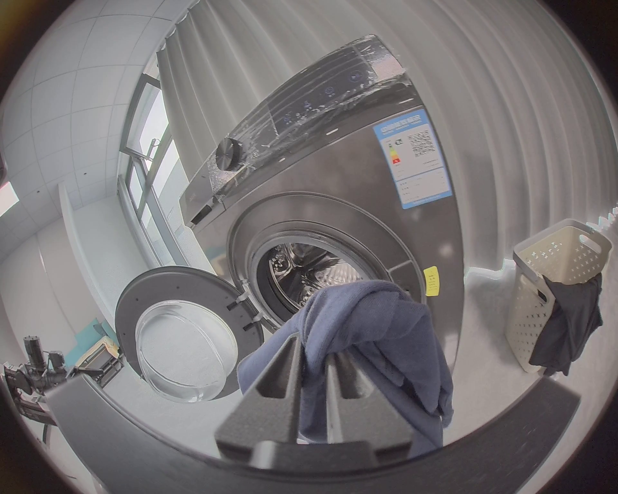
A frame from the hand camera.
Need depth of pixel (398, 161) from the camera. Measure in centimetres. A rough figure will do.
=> Somewhere near 18 cm.
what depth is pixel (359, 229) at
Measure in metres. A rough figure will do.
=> Its depth is about 0.24 m.
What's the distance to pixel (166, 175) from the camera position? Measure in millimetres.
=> Roughly 1651 mm from the viewpoint.
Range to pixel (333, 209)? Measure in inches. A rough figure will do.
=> 10 in or so.
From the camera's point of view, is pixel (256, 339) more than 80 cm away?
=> no
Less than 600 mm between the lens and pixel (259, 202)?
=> yes
